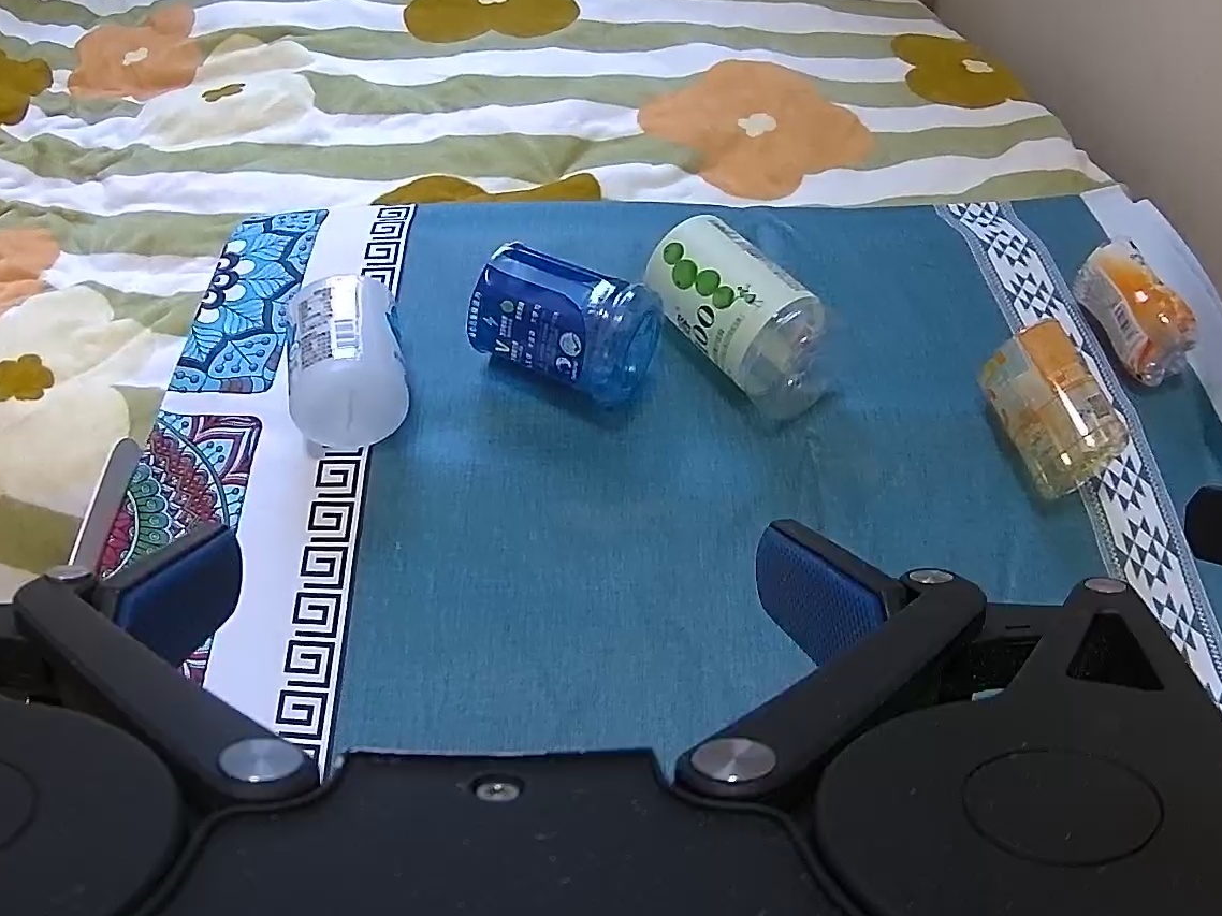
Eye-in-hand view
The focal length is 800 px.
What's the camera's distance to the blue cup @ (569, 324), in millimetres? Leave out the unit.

393

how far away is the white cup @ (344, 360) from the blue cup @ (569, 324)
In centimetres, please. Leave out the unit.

11.1

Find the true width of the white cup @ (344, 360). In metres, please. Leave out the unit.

0.057

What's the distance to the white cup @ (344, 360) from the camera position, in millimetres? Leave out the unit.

384

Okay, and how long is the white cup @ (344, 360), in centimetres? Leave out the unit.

9.4

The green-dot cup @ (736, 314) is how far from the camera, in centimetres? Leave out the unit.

39.3

